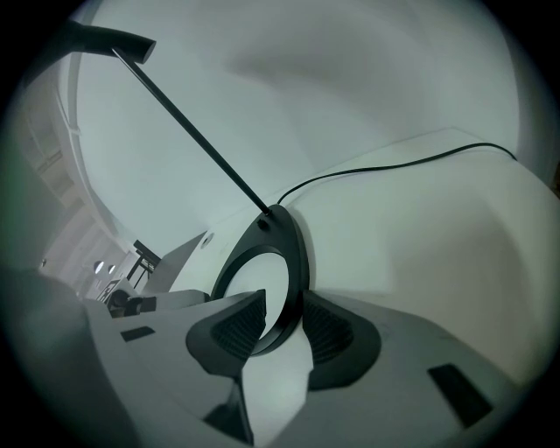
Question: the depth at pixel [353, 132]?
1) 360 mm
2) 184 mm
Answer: 2) 184 mm

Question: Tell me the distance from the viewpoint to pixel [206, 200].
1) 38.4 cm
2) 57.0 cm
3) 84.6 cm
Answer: 1) 38.4 cm

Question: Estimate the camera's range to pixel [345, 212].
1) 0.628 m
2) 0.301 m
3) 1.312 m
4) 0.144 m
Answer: 4) 0.144 m

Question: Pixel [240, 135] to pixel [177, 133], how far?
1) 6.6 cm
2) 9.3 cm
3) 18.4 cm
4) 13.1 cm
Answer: 3) 18.4 cm

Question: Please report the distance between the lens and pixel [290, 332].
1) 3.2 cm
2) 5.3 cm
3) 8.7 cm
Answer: 3) 8.7 cm

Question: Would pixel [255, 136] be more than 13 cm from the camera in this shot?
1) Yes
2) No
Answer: 1) Yes

